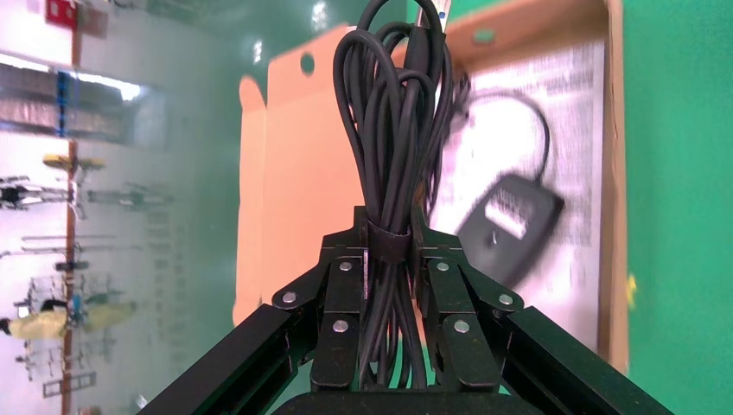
Query: What distance is there between the surface at (469, 81) and the surface at (691, 137) in mm? Number only.
Result: 148
Query: what is distance of the mouse at (511, 220) to the camera
Measure in mm. Number only.
Result: 261
Query: Guess how far the surface at (715, 341) is from the lens. Measure in mm. Number only.
Result: 201
Query: Are the camera and the surface at (390, 144) separated by more than 81 mm? Reply YES or NO.
Result: YES
Query: Depth-wise, which is further back, the surface at (486, 73) or the surface at (668, 86)?
Result: surface at (486, 73)
Query: Length of the straight line joining the surface at (486, 73) and the mouse at (511, 220) in mm? Number only.
Result: 117
